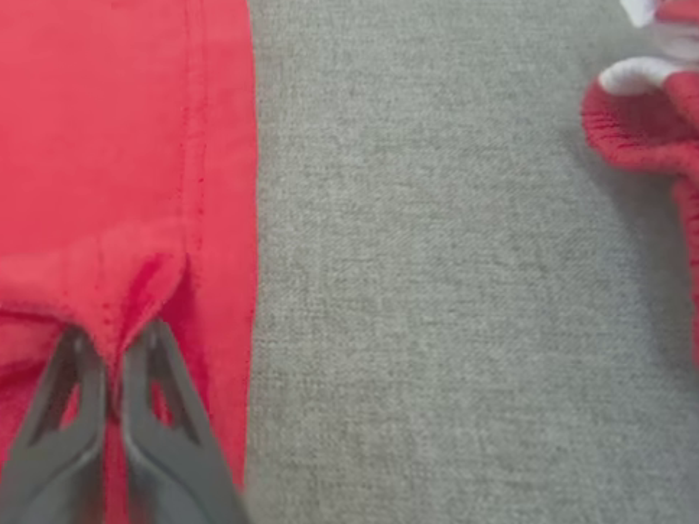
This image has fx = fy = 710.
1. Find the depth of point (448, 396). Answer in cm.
13.4 centimetres
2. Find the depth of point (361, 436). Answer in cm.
12.7 centimetres
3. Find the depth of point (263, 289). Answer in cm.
14.4 centimetres
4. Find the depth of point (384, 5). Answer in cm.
22.0 centimetres
